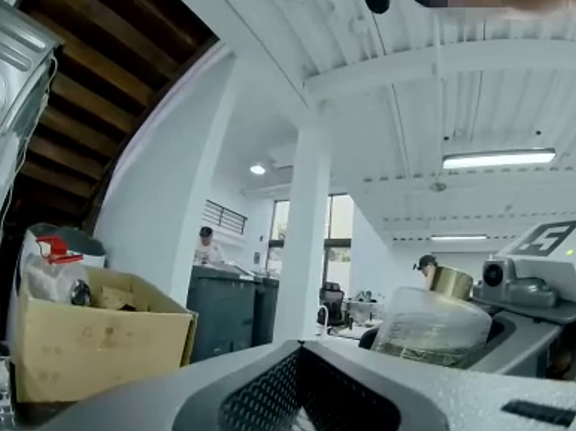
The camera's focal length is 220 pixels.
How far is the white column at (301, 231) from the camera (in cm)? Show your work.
Physical size ≈ 27.5 cm
Edge pixels: (286, 229), (322, 234)
Apparent size = sqrt((322 - 286)^2 + (234 - 229)^2) = 36 px
Distance from the camera = focal length * physical size / apparent size = 220 * 27.5 / 36 = 168.1 cm
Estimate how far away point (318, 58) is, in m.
1.474
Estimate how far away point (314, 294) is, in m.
1.598
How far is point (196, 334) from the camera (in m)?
1.076
